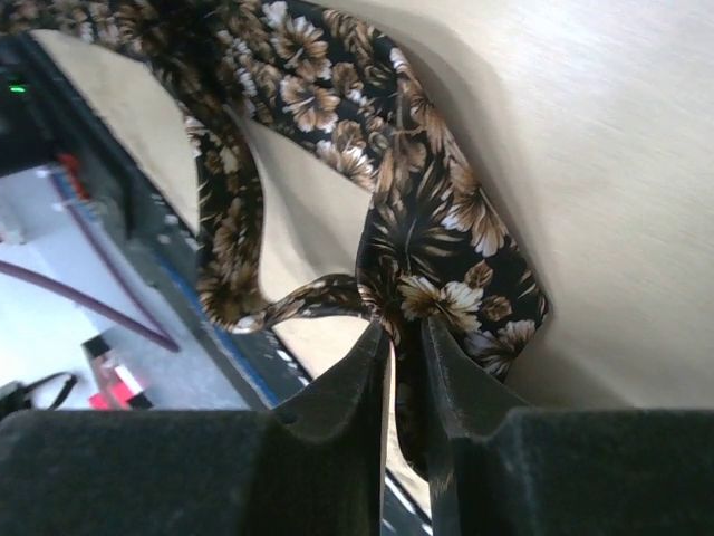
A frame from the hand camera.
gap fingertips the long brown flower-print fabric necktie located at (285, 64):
4 inches
